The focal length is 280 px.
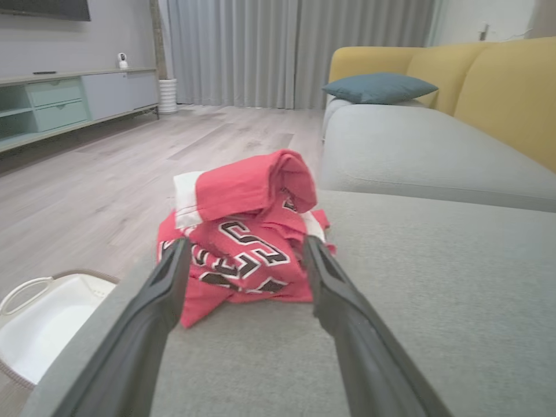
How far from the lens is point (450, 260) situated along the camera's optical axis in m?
0.33

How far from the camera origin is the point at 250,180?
0.25 metres

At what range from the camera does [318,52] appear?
3.49m

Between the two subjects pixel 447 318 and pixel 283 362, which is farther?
pixel 447 318

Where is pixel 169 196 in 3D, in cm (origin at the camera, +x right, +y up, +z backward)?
(-52.0, 5.8, -131.1)

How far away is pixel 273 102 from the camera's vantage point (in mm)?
3772

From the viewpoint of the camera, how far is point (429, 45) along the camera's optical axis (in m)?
3.08

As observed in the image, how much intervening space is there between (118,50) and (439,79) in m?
2.80

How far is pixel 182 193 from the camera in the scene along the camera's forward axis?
249mm

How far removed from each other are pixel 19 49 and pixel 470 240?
8.820 ft

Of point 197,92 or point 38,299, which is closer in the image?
point 38,299

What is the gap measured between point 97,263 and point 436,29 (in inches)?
139.48

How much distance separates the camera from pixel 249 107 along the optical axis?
12.459 feet

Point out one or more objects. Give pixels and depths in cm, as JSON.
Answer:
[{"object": "garment", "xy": [245, 231], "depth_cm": 26.0}]

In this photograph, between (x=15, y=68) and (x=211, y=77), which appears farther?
(x=211, y=77)

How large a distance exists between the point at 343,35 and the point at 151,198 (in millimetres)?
3152

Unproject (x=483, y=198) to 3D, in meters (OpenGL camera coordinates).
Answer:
(0.441, 0.020, -0.652)

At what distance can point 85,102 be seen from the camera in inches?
77.07
